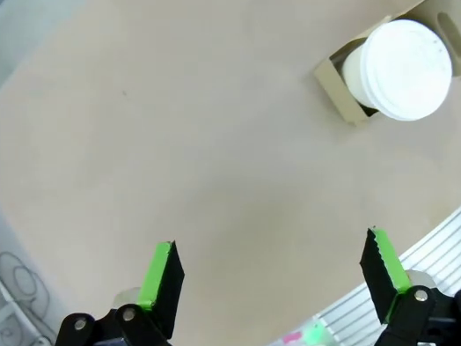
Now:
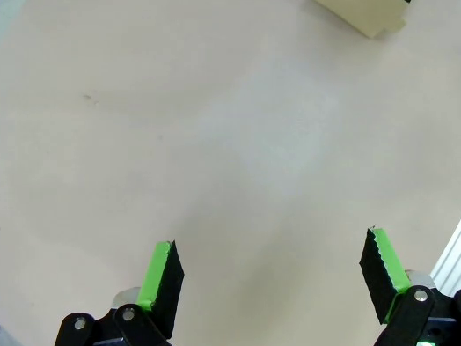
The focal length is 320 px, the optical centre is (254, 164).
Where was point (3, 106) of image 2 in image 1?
[60, 74]
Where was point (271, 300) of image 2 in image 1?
[202, 278]
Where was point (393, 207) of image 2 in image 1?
[312, 252]
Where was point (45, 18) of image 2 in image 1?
[109, 16]
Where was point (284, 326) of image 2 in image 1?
[205, 299]
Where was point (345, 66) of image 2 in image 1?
[316, 138]
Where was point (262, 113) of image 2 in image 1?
[240, 152]
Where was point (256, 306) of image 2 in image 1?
[191, 278]
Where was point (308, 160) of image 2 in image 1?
[260, 196]
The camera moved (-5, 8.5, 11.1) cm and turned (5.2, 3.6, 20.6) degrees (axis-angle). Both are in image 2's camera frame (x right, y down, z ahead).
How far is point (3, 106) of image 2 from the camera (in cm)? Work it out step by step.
In image 1: (60, 74)
Lens distortion: too large to triangulate
Depth by eye ≈ 29.2 cm
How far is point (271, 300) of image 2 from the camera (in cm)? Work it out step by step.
In image 1: (202, 278)
Lens distortion: too large to triangulate
Depth by eye ≈ 31.5 cm
